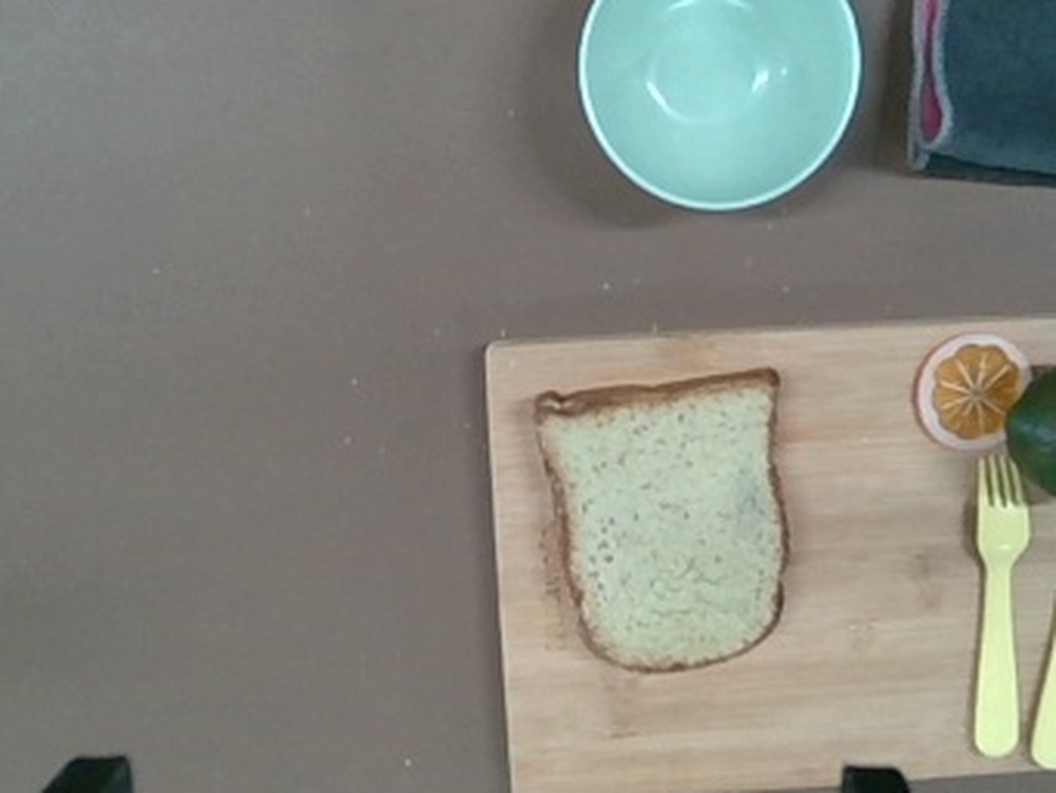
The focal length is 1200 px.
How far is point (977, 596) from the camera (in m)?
0.596
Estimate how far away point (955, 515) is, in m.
0.587
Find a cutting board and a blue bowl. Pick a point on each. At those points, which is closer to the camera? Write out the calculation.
Cutting board: at (862, 679), depth ≈ 60.4 cm
Blue bowl: at (716, 60), depth ≈ 54.8 cm
Comparison: 54.8 < 60.4
Answer: blue bowl
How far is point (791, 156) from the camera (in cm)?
52.7
